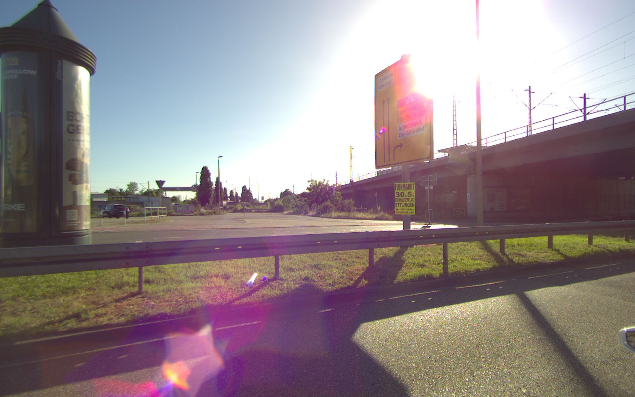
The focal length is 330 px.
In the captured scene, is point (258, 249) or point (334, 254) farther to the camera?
point (334, 254)

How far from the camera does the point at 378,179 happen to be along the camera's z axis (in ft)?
217

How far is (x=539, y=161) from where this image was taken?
31003 millimetres

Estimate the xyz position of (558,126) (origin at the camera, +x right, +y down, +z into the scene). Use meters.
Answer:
(17.32, -5.19, 23.61)

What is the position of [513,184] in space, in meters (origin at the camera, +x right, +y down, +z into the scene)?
(22.33, -1.83, 37.57)

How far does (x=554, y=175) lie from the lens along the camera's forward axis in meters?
39.8

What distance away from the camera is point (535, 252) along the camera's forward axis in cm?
765

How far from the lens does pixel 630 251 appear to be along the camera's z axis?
8.75 metres

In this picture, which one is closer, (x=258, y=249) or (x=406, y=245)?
(x=258, y=249)

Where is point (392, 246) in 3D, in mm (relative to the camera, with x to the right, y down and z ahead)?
(1834, 1120, 8232)

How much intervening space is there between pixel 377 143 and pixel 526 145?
82.9 feet

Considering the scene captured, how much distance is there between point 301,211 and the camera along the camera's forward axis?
48.3 metres

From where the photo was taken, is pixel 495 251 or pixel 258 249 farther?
pixel 495 251

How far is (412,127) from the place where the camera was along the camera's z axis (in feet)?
30.0

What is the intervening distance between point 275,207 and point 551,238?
232ft

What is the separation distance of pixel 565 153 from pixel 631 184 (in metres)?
29.9

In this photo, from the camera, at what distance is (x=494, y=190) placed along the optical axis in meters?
36.7

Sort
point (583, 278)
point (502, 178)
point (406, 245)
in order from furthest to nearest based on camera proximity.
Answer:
point (502, 178) → point (406, 245) → point (583, 278)

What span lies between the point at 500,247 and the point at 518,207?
35.0 m

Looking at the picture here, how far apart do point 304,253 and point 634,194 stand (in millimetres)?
60549

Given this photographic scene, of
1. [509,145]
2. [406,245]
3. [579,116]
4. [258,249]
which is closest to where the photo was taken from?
[258,249]

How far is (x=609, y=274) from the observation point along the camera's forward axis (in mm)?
6216

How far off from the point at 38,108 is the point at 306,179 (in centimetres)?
5651
